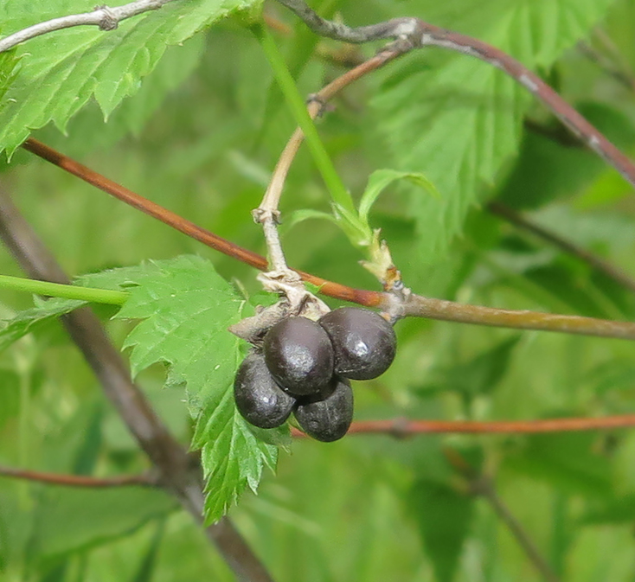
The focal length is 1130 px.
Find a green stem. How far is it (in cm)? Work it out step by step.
Pixel: (304, 119)
Opposite edges: (257, 24), (350, 211)
Apparent size = sqrt((350 - 257)^2 + (211 - 24)^2) = 209 px
Real size: about 2.5 cm
Depth = focal length * real size / apparent size = 1130 * 2.5 / 209 = 13.5 cm
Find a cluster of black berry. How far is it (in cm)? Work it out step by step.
Pixel: (313, 371)
Opposite edges: (240, 412), (391, 326)
Apparent size = sqrt((391 - 240)^2 + (412 - 326)^2) = 174 px
Real size: about 1.8 cm
Depth = focal length * real size / apparent size = 1130 * 1.8 / 174 = 11.7 cm
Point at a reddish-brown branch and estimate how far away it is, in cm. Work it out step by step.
Pixel: (189, 226)
Opposite edges: (22, 145), (378, 303)
Apparent size = sqrt((378 - 22)^2 + (303 - 145)^2) = 389 px
Real size: about 4.6 cm
Depth = focal length * real size / apparent size = 1130 * 4.6 / 389 = 13.4 cm
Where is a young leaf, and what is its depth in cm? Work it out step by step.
Pixel: (195, 362)
Opposite edges: (156, 261), (244, 487)
Apparent size = sqrt((244 - 156)^2 + (487 - 261)^2) = 243 px
Real size: about 2.7 cm
Depth = focal length * real size / apparent size = 1130 * 2.7 / 243 = 12.6 cm
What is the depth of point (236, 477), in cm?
12.6
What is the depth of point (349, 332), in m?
0.12
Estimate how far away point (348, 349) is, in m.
0.12
